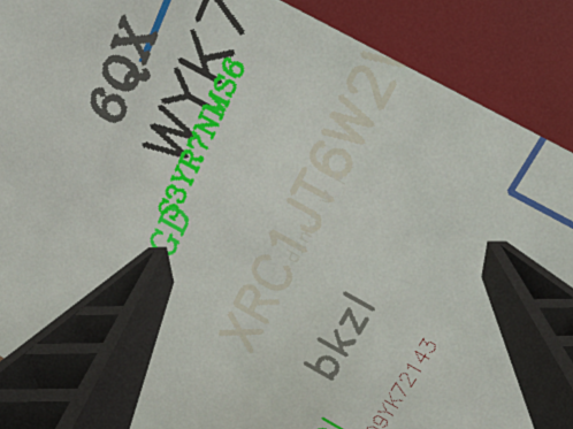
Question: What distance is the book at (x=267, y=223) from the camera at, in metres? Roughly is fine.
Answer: About 0.16 m.

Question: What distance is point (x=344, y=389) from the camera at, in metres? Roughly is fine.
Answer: About 0.16 m.

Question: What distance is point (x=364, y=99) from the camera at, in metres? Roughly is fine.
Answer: About 0.15 m.

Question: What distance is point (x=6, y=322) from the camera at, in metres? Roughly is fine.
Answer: About 0.19 m.

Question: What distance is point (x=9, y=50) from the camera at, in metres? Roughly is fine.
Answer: About 0.17 m.

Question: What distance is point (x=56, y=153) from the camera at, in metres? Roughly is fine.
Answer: About 0.17 m.

